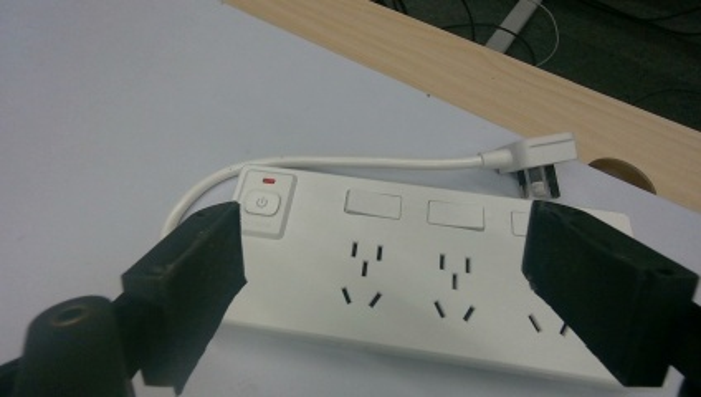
> Depth of the power strip near column 414, row 280 from the viewer (mm)? If it isn't there, say "not visible".
Approx. 174 millimeters.
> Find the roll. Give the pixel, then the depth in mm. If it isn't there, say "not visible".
not visible
> Judging from the image, how far is the spot at column 438, row 209 from the spot at column 382, row 103 (mm)?
Approx. 104 millimeters.
> Find the plug and give the pixel. If it isn't there, say "not visible".
column 533, row 156
> Is a red light in the frame?
Yep.
